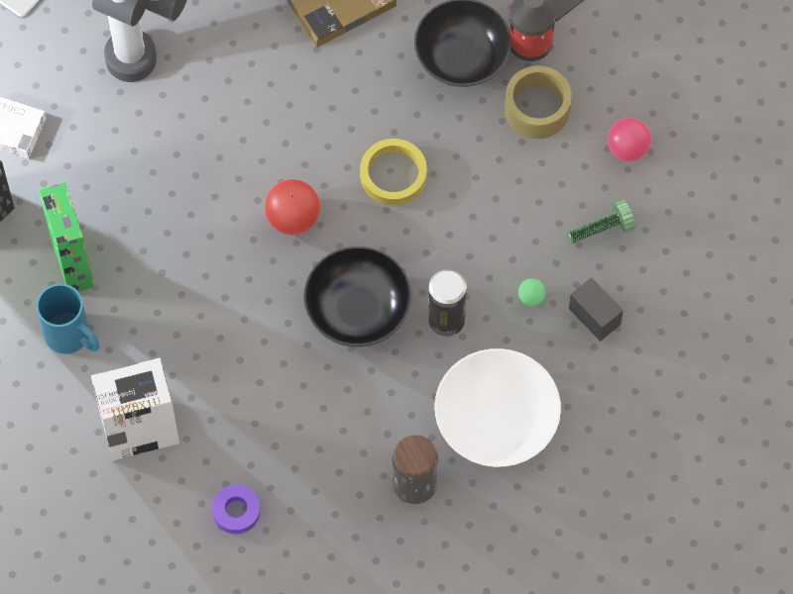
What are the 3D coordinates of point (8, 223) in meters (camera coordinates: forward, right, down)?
(4.977, -0.573, -0.109)

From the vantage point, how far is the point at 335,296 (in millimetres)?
4925

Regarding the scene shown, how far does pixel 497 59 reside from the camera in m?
5.05

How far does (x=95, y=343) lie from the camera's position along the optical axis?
4.83 m

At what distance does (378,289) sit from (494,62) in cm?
40.3

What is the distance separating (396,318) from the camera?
4898 millimetres

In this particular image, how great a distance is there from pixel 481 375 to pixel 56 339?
24.18 inches

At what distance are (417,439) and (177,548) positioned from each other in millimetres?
382

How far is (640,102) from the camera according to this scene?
504.9 cm

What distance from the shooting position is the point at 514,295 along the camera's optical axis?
4930mm

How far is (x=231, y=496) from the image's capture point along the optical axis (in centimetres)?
479.4

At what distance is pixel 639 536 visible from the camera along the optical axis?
478.9 centimetres

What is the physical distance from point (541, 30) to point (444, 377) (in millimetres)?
553

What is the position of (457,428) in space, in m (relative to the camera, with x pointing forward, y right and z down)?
(4.840, 0.087, 0.188)
